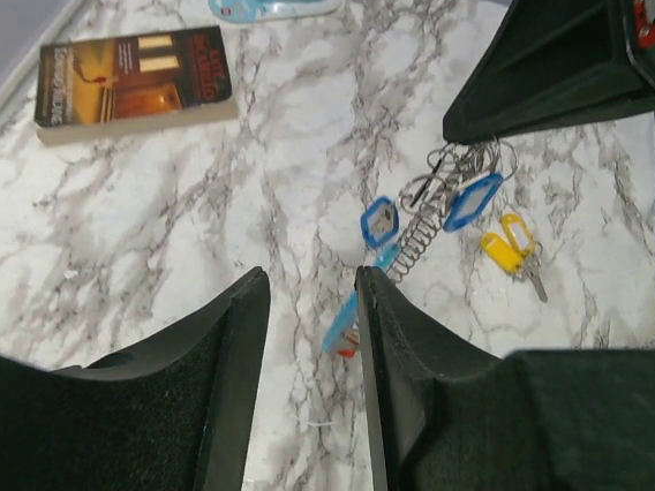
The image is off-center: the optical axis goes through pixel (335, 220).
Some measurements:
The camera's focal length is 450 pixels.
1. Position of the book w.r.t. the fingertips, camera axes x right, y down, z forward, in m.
(-0.202, -0.167, 0.333)
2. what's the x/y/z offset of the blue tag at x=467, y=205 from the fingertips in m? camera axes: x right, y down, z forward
(0.068, -0.025, 0.057)
